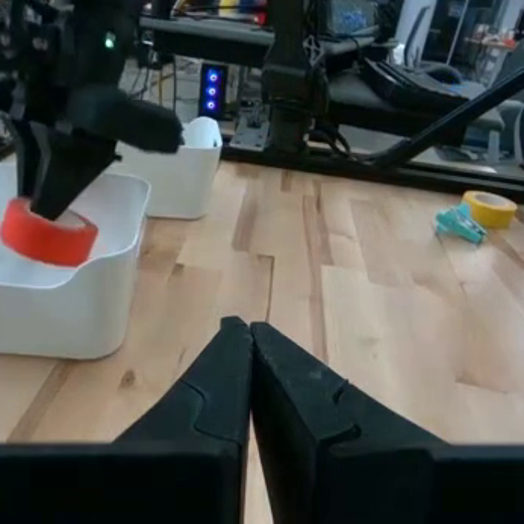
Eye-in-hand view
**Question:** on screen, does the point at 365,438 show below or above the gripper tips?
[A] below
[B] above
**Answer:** A

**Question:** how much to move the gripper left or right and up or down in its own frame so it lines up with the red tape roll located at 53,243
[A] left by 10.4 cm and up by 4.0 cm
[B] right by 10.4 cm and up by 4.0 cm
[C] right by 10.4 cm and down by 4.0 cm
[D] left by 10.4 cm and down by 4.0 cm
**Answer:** D

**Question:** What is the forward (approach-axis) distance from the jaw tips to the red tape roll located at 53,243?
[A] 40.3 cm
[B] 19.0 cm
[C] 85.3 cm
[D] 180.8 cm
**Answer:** B

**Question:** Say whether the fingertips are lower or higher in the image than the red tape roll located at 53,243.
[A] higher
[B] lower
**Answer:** B

